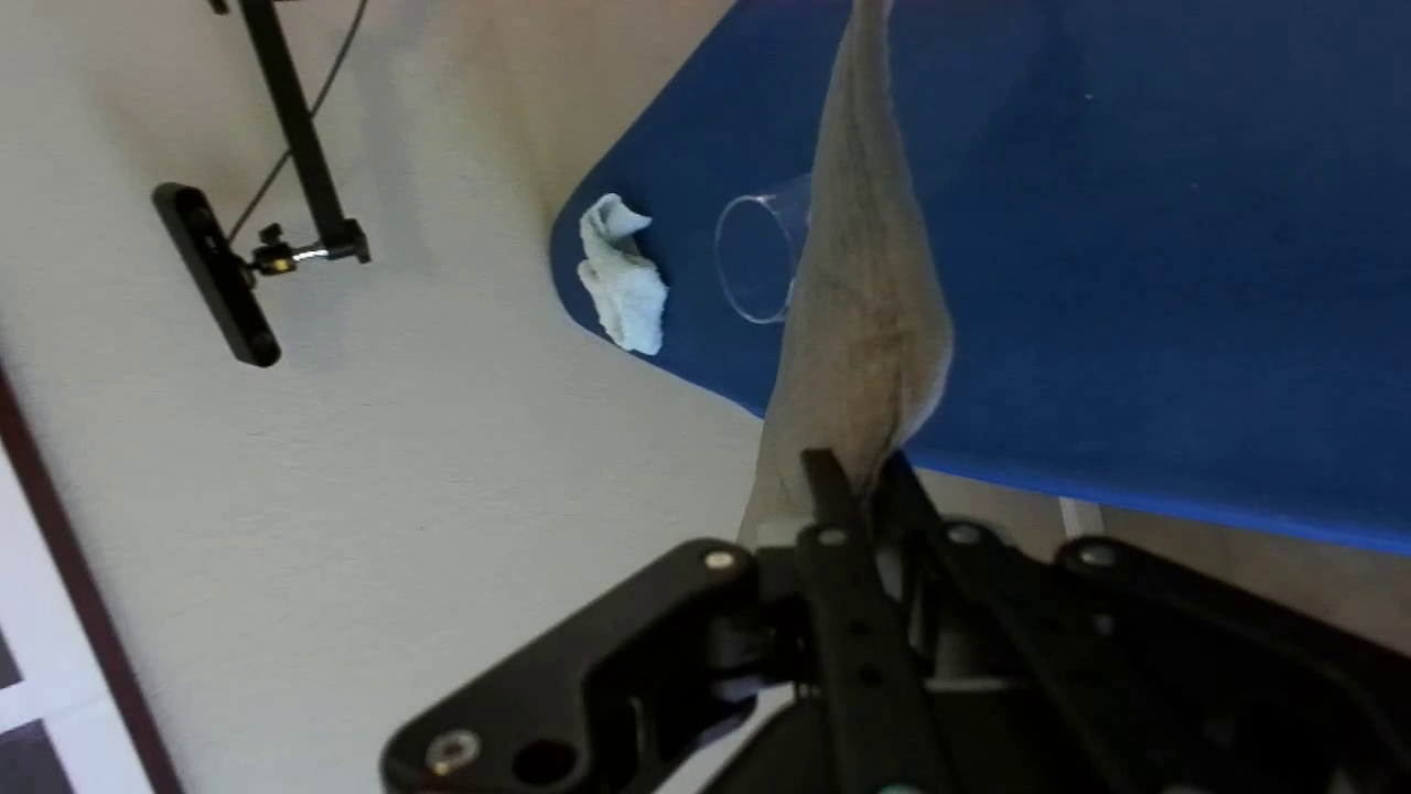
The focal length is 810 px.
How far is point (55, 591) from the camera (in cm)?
74.7
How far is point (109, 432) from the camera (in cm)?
77.5
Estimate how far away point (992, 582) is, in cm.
11.2
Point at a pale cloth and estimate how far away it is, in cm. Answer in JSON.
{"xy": [864, 365], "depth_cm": 17.1}
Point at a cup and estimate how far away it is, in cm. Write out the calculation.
Pixel: (762, 224)
Edges: (759, 323), (763, 191)
Size in pixels = sqrt((763 - 759)^2 + (323 - 191)^2) = 132 px
Physical size: about 7.4 cm
Distance from the camera = focal length * physical size / size in pixels = 810 * 7.4 / 132 = 45.4 cm
